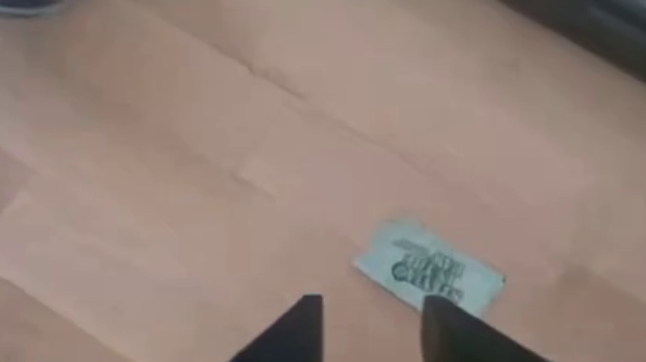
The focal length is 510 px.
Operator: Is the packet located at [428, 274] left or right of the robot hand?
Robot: right
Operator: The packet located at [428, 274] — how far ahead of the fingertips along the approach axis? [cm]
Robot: 11.1
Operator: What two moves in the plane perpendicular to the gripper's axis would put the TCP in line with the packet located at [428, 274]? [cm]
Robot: right by 3.7 and down by 4.2
